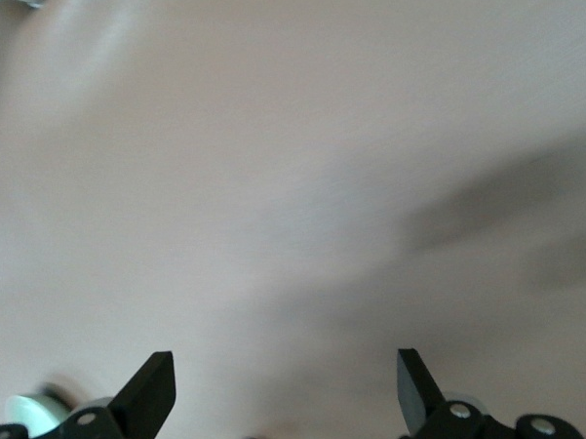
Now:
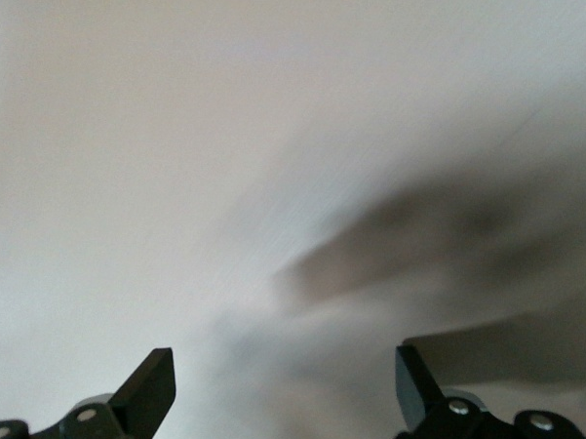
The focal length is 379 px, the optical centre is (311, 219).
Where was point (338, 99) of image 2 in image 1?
[415, 126]
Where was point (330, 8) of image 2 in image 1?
[420, 68]
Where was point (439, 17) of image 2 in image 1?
[490, 89]
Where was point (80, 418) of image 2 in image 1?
on the gripper
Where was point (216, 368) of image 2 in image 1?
[276, 305]
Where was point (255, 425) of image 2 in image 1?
[300, 350]
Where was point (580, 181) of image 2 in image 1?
[557, 197]
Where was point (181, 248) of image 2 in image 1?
[267, 211]
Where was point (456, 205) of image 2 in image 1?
[481, 203]
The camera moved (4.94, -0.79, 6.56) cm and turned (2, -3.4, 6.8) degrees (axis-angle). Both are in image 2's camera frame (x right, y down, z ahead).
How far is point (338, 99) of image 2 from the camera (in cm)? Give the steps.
Same point in image 1: (415, 126)
Lens distortion: small
With the camera's turn undone = (415, 126) rotated by (-2, 3.4, -6.8) degrees = (427, 125)
Shift in x = 427 − 338 = 89 px
Pixels from centre = 427 − 311 = 116 px
Depth = (focal length × move right − pixels from centre × move ahead) / shift = (379 × 4.94 − 116 × 6.56) / 89 = (1872.26 − 760.96) / 89 = 1111.3 / 89 = 12.5 cm
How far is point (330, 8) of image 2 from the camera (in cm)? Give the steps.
Same point in image 1: (420, 68)
Lens distortion: small
With the camera's turn undone = (420, 68) rotated by (-2, 3.4, -6.8) degrees = (425, 67)
Shift in x = 425 − 330 = 95 px
Pixels from centre = 425 − 311 = 114 px
Depth = (focal length × move right − pixels from centre × move ahead) / shift = (379 × 4.94 − 114 × 6.56) / 95 = (1872.26 − 747.84) / 95 = 1124.42 / 95 = 11.8 cm
